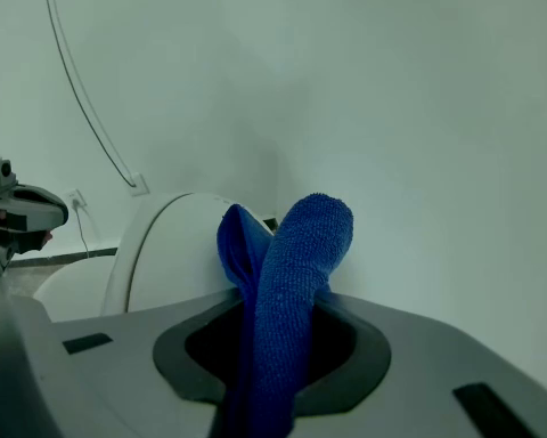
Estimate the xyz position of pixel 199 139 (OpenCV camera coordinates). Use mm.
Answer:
(-272, -288, 567)

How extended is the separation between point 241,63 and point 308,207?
0.610 metres

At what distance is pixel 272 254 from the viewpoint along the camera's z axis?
3.48 inches

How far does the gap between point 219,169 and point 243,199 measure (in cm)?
19.1

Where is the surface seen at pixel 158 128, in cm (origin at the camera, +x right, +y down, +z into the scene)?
(-40.1, -30.9, 48.8)

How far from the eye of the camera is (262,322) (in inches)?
3.09

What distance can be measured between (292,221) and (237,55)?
0.620 m

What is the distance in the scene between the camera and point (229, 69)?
0.433 m

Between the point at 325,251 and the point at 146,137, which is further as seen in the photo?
the point at 146,137

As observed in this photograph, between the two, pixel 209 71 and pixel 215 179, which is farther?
pixel 215 179

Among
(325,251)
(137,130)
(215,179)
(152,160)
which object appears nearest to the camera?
(325,251)

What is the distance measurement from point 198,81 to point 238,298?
0.631 meters

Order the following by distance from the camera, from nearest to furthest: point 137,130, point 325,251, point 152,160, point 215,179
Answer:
point 325,251
point 137,130
point 152,160
point 215,179

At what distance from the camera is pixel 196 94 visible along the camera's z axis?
0.457m

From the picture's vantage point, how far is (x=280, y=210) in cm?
79.6

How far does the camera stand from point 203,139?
0.570 m

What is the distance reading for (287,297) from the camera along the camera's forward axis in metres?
0.078

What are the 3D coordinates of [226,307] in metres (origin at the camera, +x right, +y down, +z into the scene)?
(-0.023, 0.043, 0.079)

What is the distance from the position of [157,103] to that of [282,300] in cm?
66.6

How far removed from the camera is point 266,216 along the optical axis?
36.39 inches

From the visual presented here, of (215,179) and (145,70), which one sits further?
(215,179)

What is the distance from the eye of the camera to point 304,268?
8.3 cm
